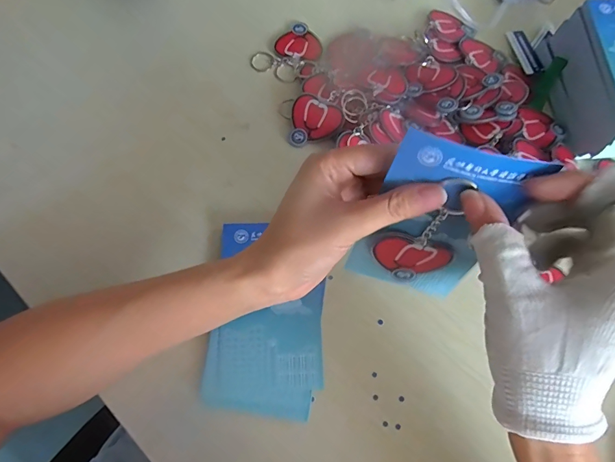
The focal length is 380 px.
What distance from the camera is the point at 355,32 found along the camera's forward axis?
16.56 inches

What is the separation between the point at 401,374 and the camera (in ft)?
0.994

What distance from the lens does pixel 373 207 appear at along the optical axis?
0.208 meters

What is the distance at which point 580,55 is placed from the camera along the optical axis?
0.357 metres

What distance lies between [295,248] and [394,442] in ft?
0.598

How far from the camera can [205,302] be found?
0.764 ft

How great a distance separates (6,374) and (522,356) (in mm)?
298

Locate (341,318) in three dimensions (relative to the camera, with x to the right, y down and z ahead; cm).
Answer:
(2.8, 7.3, 31.9)

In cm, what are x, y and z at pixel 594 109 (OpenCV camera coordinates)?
(26.1, -11.1, 34.9)

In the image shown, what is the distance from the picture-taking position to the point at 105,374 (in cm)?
26.3

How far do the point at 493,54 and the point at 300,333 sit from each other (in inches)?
14.23

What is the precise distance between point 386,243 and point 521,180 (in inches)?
3.33

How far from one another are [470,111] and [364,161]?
0.207 meters

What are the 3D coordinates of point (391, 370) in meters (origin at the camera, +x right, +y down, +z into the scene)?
(0.067, 0.111, 0.305)

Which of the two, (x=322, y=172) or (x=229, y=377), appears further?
(x=229, y=377)

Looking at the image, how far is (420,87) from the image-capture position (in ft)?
1.255

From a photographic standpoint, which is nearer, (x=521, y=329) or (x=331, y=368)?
(x=521, y=329)

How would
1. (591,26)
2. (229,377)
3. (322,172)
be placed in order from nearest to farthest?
1. (322,172)
2. (229,377)
3. (591,26)

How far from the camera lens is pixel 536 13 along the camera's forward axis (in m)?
0.445

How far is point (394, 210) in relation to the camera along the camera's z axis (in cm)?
20.8

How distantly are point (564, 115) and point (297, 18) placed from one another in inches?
11.67

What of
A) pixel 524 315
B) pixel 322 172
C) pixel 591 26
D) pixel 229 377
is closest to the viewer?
pixel 524 315
